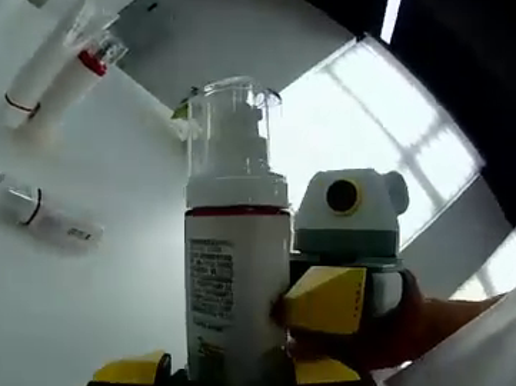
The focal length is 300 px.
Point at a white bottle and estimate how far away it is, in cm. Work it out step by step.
Position in the image: (237, 218)
Opposite edges: (186, 243), (289, 243)
Size in pixels = 289 - 186 = 103 px
True size ≈ 3.0 cm
Distance = focal length · true size / size in pixels = 300 · 3.0 / 103 = 8.7 cm
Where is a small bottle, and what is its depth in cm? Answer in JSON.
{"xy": [22, 200], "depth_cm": 21.8}
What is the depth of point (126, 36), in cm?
289.5
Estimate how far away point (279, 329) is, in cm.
8.7
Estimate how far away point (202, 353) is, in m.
0.086
